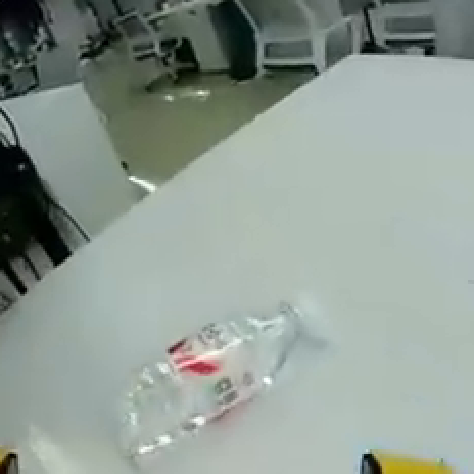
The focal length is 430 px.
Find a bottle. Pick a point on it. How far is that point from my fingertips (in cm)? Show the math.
Where the fingertips would meet: at (216, 440), depth ≈ 12.8 cm
Bottle: at (219, 368), depth ≈ 27.6 cm
Ahead = object depth - fingertip depth = 27.6 - 12.8 = 14.8 cm
Right of the fingertips ≈ 1.4 cm
Down from the fingertips ≈ 1.3 cm
Straight-line distance = √(ahead² + right² + down²) = √(14.8² + 1.4² + 1.3²) = 14.9 cm
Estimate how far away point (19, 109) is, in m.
1.978
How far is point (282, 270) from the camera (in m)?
0.404
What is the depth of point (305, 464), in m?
0.250
